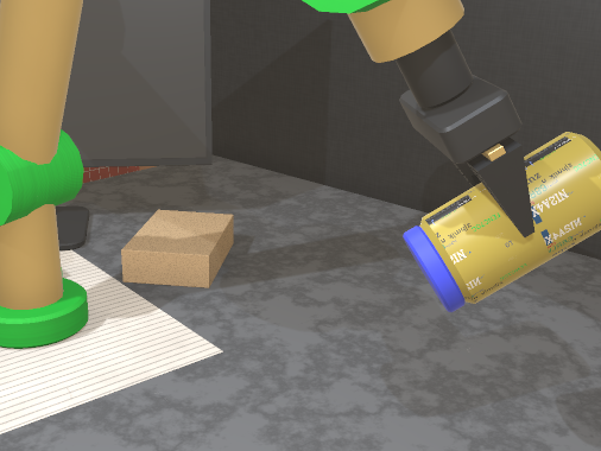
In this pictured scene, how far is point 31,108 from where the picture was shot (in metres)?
0.72

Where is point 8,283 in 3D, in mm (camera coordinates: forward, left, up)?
(787, 301, -60)

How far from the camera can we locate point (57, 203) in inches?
31.49

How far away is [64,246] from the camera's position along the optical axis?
1.04m

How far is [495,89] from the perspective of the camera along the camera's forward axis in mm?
479

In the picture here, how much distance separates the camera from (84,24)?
3.375ft

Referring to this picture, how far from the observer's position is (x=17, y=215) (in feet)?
2.46

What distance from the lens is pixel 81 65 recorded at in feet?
3.43

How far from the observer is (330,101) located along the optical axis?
132.9 cm

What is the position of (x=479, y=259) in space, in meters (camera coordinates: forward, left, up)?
(0.527, -0.127, -0.024)

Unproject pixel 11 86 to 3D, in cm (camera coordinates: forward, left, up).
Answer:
(70.5, 26.5, 12.8)

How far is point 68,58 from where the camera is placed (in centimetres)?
71.6
